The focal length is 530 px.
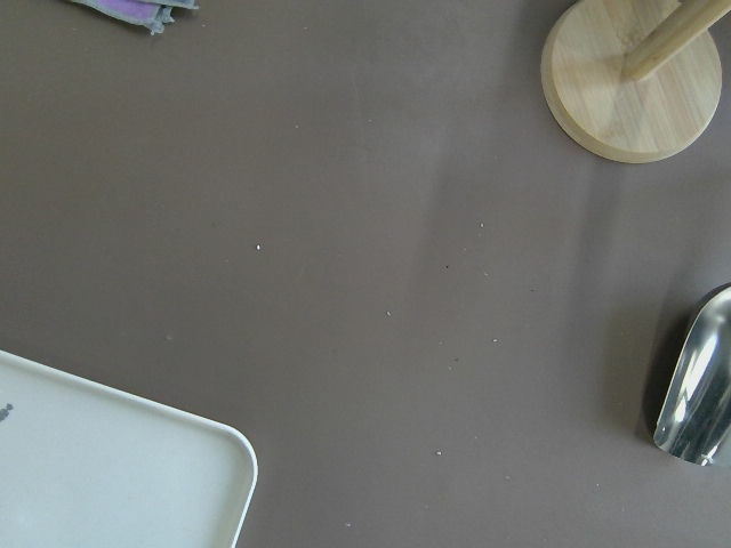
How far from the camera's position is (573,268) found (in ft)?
1.39

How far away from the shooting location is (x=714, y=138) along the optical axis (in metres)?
0.44

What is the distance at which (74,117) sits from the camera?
421mm

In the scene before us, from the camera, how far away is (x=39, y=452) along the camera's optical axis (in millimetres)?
389

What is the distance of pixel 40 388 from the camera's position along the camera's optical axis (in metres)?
0.39

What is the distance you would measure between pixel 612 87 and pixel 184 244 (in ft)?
1.20

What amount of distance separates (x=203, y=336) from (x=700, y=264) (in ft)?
1.31

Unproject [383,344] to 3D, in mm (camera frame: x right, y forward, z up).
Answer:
(13, 409, -56)

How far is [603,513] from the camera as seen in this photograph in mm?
401

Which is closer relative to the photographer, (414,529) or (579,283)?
(414,529)

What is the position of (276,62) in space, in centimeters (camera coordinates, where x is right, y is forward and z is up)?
(-7.4, 43.3, 17.2)

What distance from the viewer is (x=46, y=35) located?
0.43 metres

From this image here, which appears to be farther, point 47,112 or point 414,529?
point 47,112

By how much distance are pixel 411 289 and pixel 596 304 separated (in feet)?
0.48

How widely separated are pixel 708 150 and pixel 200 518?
499 millimetres

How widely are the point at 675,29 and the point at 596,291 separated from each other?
19.6 centimetres

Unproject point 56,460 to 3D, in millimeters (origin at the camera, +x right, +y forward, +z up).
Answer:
(-229, 388, -139)

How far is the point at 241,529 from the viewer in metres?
0.39

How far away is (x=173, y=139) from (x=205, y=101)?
0.04 m

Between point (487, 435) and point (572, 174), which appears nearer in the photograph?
point (487, 435)

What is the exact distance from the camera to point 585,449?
15.98 inches
